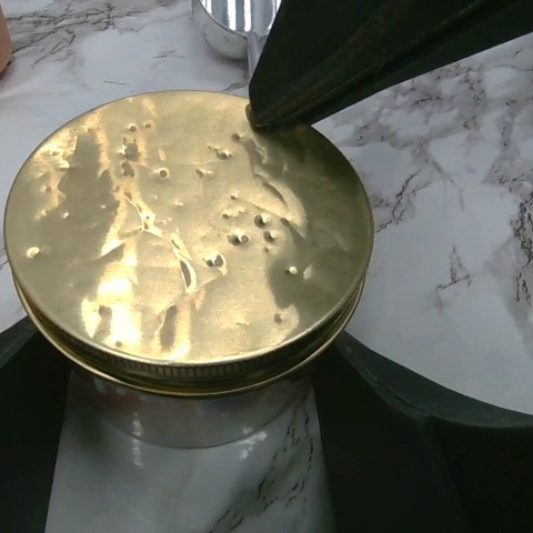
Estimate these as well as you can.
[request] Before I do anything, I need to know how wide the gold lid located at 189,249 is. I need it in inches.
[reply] 3.0 inches
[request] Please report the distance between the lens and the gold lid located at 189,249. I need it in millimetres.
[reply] 89 millimetres
